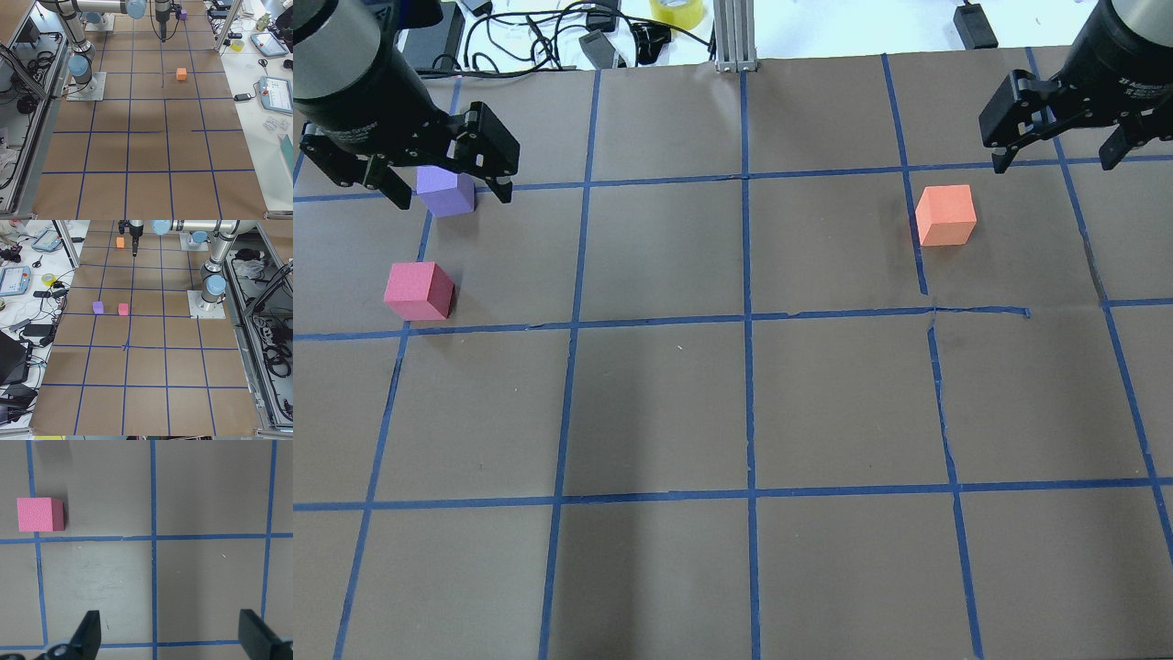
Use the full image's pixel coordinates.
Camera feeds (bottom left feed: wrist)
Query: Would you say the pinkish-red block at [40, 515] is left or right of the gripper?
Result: Left.
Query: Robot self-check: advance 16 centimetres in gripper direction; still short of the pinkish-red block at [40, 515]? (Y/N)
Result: Y.
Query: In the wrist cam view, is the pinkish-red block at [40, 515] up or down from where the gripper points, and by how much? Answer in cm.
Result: Up: 6.1 centimetres.
